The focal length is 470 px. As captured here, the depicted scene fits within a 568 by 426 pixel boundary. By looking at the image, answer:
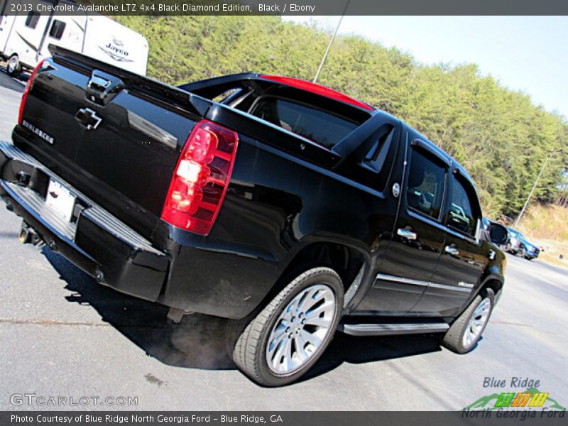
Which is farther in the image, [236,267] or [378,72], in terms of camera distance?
[378,72]

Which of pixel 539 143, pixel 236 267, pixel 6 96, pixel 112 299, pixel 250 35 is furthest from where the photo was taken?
pixel 539 143

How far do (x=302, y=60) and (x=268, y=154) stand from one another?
41.1 meters

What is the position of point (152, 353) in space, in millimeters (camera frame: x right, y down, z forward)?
(-858, 914, 3035)

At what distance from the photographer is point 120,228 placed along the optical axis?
2434 millimetres

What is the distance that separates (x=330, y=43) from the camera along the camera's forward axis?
24422 millimetres

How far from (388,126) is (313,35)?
54.4m

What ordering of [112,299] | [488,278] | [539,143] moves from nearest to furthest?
[112,299] < [488,278] < [539,143]

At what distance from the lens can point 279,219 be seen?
264 centimetres

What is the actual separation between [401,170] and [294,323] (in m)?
1.45

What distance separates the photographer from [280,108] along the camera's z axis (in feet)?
12.8

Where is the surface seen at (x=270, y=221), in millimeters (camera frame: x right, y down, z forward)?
(-77, 45, 2592)

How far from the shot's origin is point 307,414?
2.91 meters

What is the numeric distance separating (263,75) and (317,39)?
5193 cm

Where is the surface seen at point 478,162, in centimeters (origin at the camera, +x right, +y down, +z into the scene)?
(2269, -585, 5444)

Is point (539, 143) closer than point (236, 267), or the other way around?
point (236, 267)

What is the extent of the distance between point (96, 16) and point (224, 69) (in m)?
26.8

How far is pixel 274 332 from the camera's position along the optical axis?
292cm

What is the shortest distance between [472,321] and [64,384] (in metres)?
4.58

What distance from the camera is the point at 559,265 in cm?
3388

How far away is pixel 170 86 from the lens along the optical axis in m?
2.52

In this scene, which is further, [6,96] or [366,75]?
[366,75]

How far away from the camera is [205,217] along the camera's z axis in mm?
2336
